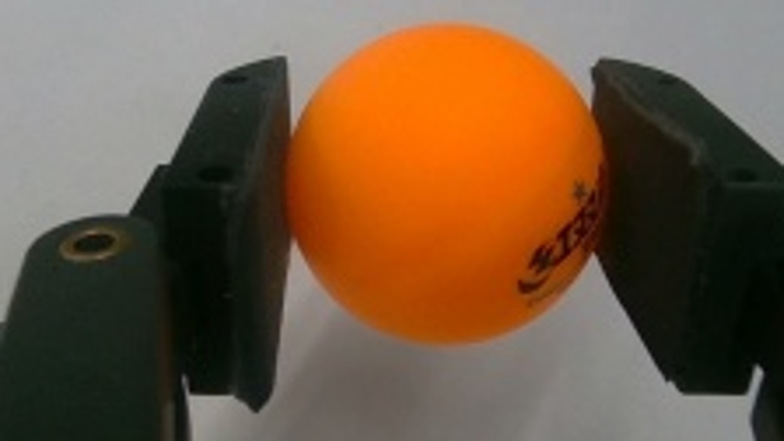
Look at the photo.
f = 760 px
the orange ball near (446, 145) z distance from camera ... 8.0 cm
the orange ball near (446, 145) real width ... 3.7 cm
